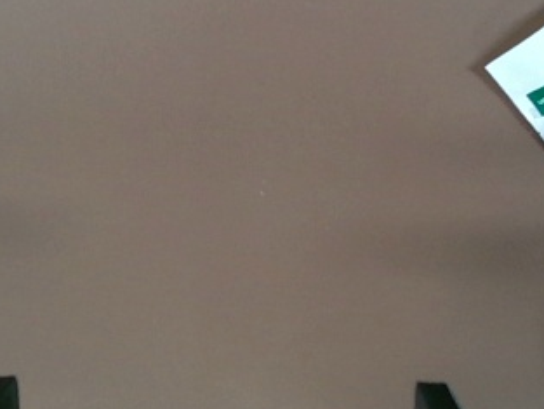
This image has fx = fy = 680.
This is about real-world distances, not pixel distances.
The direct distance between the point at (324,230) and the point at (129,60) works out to 22cm.
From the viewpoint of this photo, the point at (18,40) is 54cm away.
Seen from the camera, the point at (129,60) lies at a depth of 54cm.
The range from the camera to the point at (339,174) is 57cm.
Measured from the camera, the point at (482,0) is 52cm away.
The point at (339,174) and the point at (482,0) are 18cm apart.
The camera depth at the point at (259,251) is 59cm.
